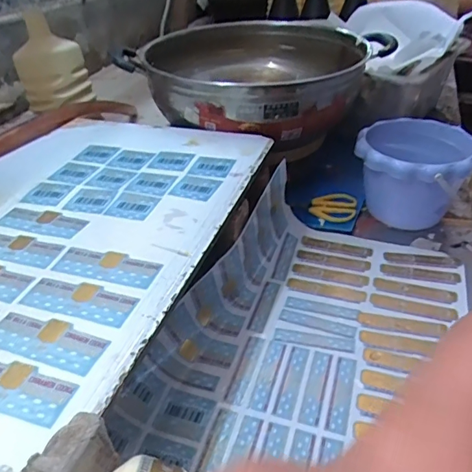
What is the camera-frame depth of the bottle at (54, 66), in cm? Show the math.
Edges: (31, 8), (62, 105)
Real size across the line of sight ≈ 14.8 cm
Size in pixels = sqrt((62 - 31)^2 + (105 - 8)^2) = 102 px
Focal length ≈ 470 px
Distance = focal length * real size / size in pixels = 470 * 14.8 / 102 = 68.2 cm
